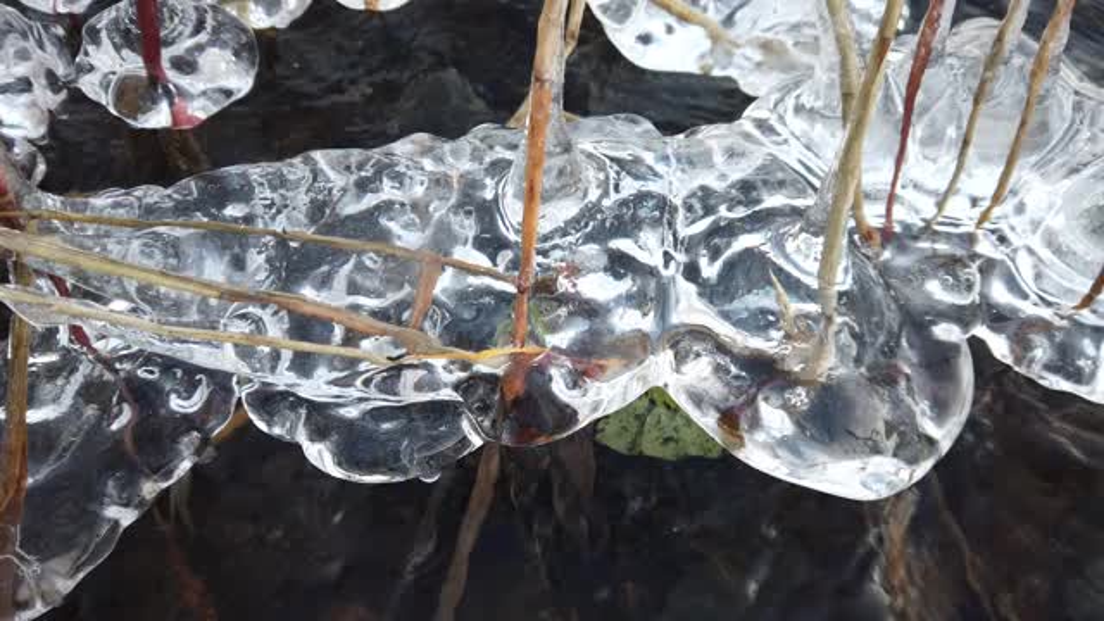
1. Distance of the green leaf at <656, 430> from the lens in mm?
430 mm
